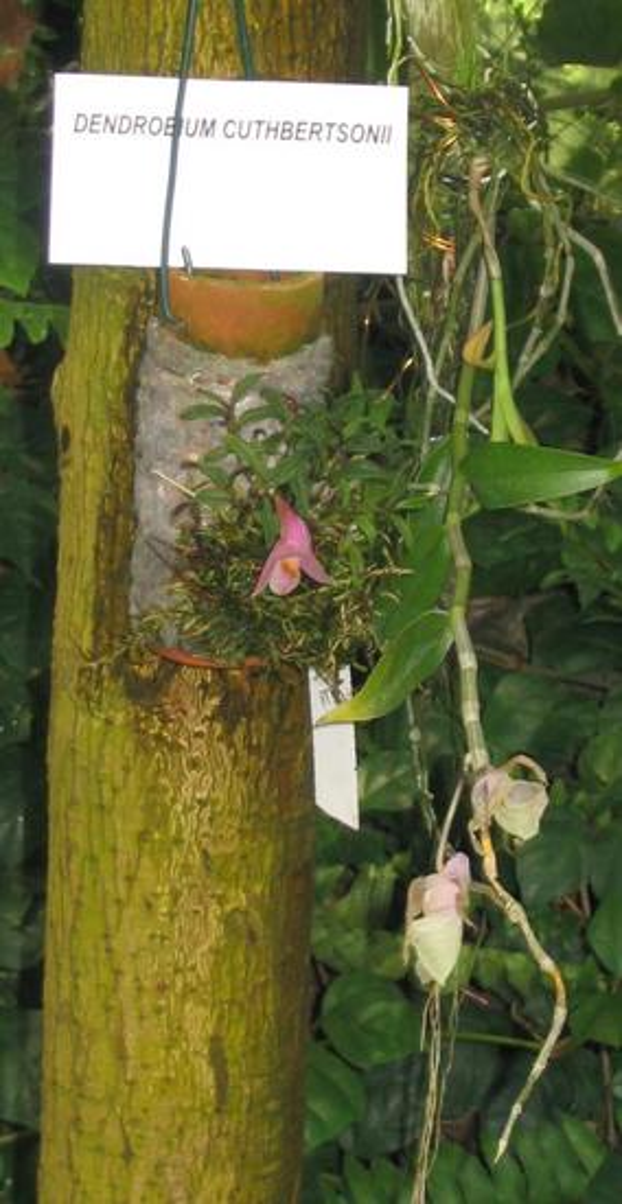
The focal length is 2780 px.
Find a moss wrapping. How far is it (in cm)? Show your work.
Location: (193, 438)
Opposite edges: (130, 607), (237, 360)
Apparent size = √((237 − 130)² + (607 − 360)²) = 269 px
Actual size ≈ 11.9 cm
Depth = focal length × actual size ÷ apparent size = 2780 × 11.9 ÷ 269 = 123.0 cm
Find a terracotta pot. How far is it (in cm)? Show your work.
Location: (248, 311)
Opposite edges: (171, 307), (320, 314)
Apparent size = √((320 − 171)² + (314 − 307)²) = 149 px
Actual size ≈ 6.4 cm
Depth = focal length × actual size ÷ apparent size = 2780 × 6.4 ÷ 149 = 119.4 cm
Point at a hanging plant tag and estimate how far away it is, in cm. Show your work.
Location: (231, 176)
Opposite edges: (55, 167), (406, 180)
Apparent size = √((406 − 55)² + (180 − 167)²) = 351 px
Actual size ≈ 15.0 cm
Depth = focal length × actual size ÷ apparent size = 2780 × 15.0 ÷ 351 = 118.8 cm
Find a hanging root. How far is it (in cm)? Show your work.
Location: (542, 964)
Opposite edges: (485, 828), (502, 1156)
Apparent size = √((502 − 485)² + (1156 − 828)²) = 328 px
Actual size ≈ 13.8 cm
Depth = focal length × actual size ÷ apparent size = 2780 × 13.8 ÷ 328 = 117.0 cm
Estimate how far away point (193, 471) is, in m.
1.229
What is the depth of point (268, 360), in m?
1.213
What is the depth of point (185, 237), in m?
1.191
